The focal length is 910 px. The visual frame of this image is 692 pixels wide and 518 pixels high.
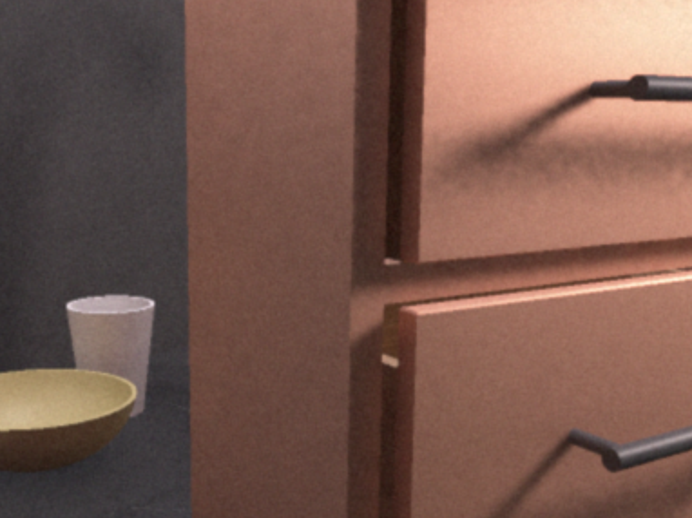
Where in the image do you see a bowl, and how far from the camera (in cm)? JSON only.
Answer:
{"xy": [31, 408], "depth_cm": 67.2}

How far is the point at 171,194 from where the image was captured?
1.059m

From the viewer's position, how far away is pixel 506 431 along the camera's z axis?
0.407 m

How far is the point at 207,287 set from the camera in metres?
0.470

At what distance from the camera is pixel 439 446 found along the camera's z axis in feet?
1.265

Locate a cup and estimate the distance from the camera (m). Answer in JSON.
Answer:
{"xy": [113, 339], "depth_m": 0.691}

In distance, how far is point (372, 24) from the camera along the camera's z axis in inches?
13.85

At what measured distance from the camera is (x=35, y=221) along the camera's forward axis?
0.923 meters

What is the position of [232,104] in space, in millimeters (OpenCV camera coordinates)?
(-54, -73, 432)

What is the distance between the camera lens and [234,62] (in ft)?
1.404

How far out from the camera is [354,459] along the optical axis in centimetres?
37.5

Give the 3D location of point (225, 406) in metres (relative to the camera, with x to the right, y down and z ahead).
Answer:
(-0.062, 0.075, 0.462)
